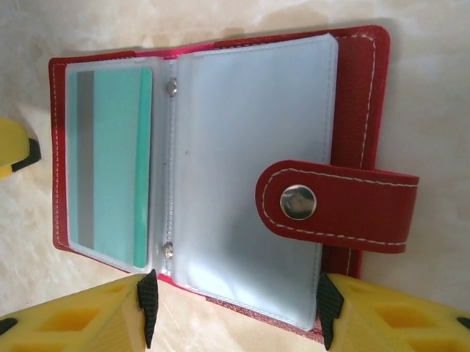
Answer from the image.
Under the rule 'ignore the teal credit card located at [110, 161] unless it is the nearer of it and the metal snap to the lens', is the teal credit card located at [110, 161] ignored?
Yes
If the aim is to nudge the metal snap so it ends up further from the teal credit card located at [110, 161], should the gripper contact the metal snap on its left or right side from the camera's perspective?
Left
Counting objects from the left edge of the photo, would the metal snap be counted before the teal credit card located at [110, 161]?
No
